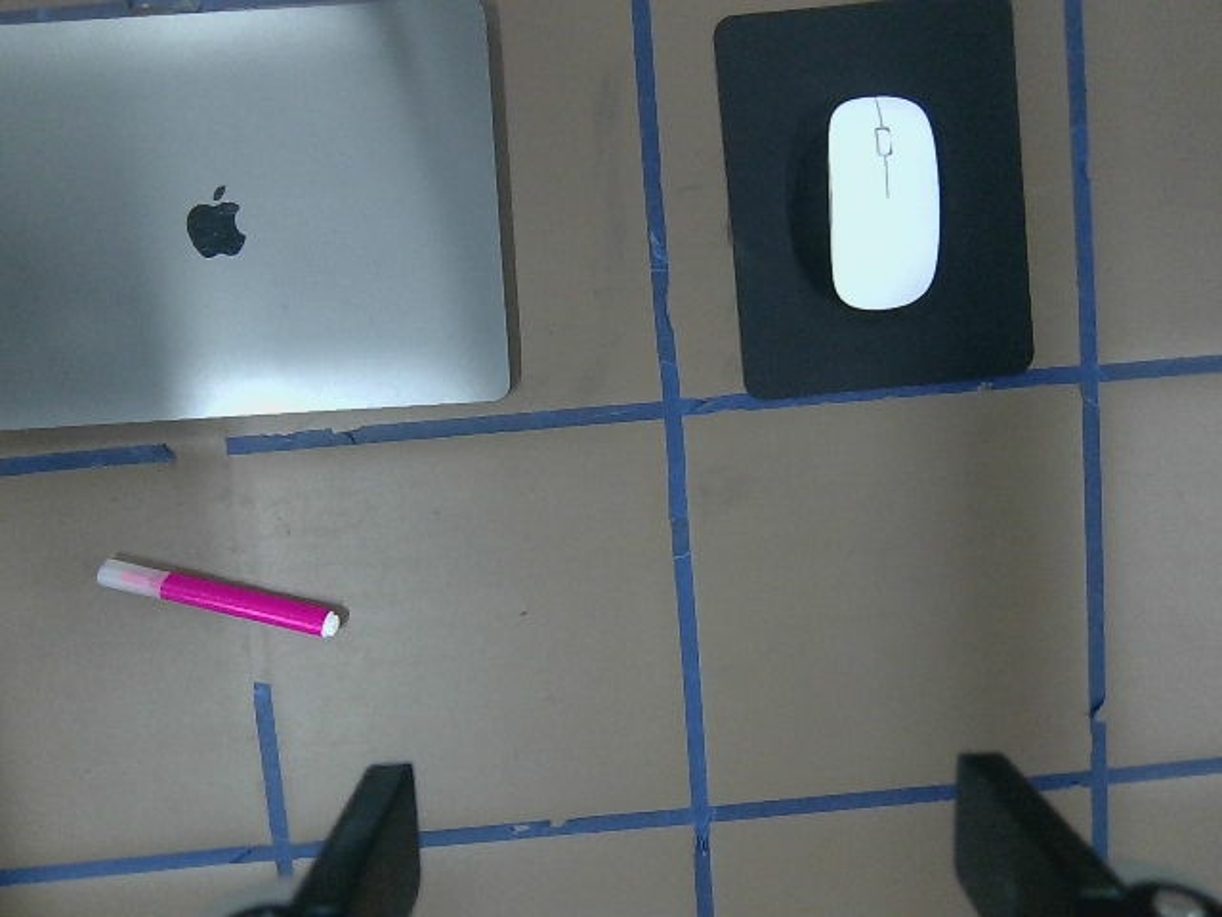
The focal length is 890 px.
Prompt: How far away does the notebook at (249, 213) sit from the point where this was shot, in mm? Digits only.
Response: 479

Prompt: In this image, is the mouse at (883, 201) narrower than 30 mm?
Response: No

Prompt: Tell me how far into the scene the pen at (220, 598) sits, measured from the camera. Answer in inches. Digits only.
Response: 19.5

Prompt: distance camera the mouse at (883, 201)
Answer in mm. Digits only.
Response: 469

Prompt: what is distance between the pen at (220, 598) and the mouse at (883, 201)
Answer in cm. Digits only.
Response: 42.0

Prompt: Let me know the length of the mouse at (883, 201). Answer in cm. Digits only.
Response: 11.1

